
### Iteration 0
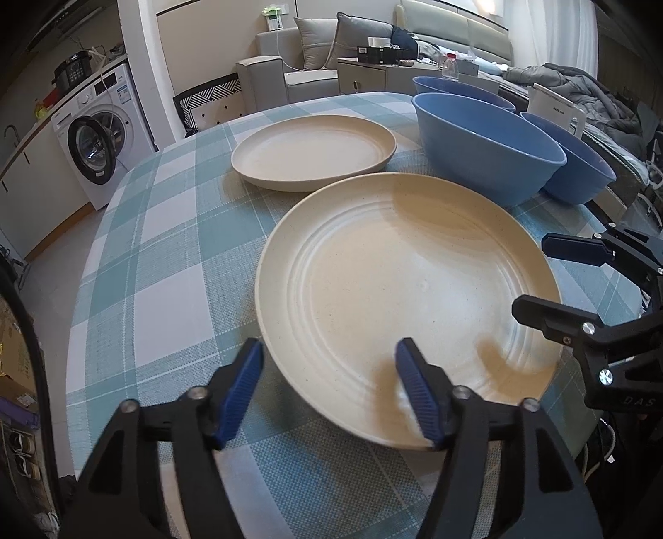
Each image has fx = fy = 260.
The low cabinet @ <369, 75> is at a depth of 75.5 centimeters.

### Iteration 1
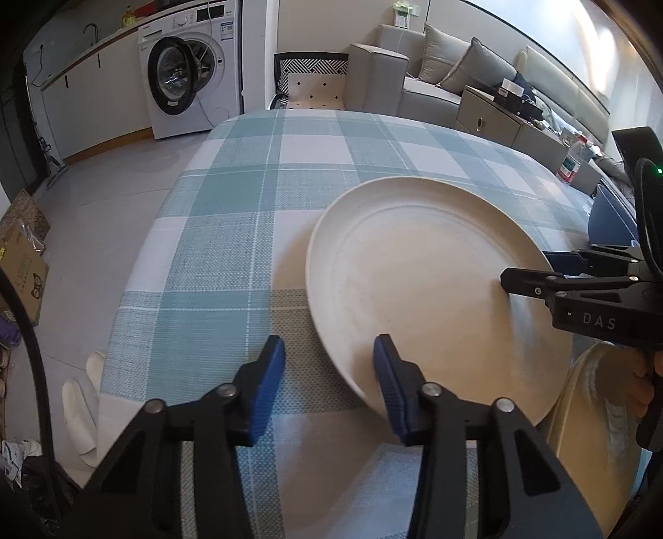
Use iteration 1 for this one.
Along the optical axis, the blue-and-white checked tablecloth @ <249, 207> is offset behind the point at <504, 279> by 3.2 centimeters.

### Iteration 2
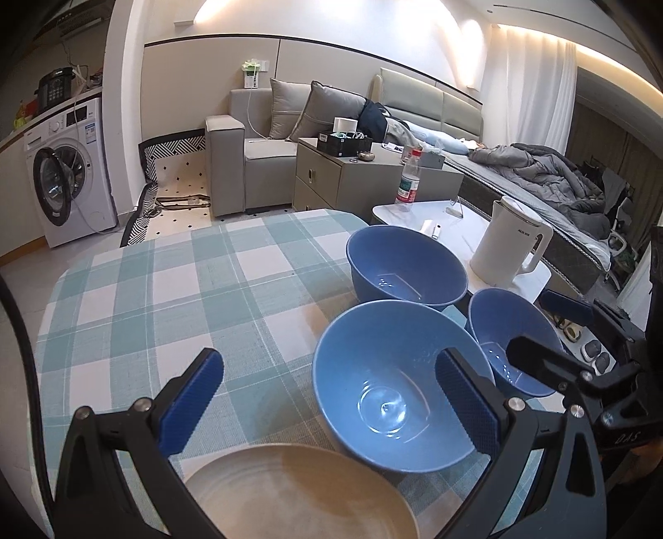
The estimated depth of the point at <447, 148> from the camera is 192.2 centimeters.
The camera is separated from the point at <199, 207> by 140.5 centimeters.
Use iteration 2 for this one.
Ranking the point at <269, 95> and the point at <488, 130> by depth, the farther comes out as the point at <488, 130>.

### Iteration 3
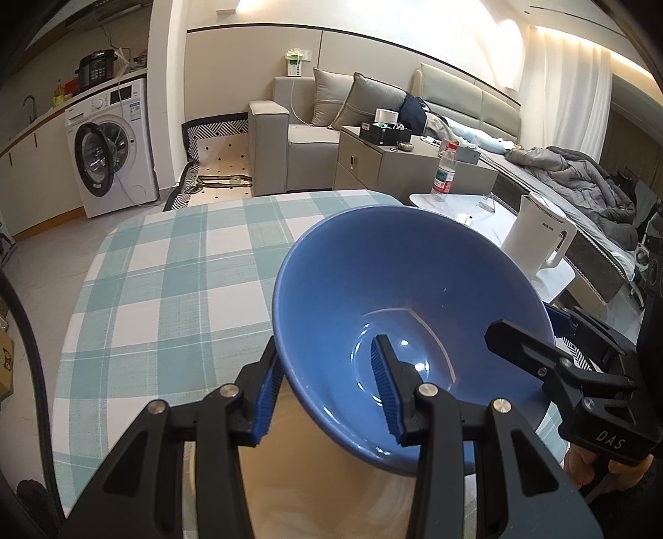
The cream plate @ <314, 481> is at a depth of 16.9 centimeters.
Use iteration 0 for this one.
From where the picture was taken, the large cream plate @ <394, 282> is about 16.5 centimeters away.
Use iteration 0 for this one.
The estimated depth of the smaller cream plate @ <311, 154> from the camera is 29.9 centimeters.
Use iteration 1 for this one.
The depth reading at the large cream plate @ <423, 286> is 15.8 centimeters.
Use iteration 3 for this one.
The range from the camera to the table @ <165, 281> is 32.3 centimeters.
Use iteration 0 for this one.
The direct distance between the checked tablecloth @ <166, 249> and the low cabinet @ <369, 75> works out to 97.9 centimeters.
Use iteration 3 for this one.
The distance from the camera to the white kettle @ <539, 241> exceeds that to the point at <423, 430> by 43.5 centimeters.
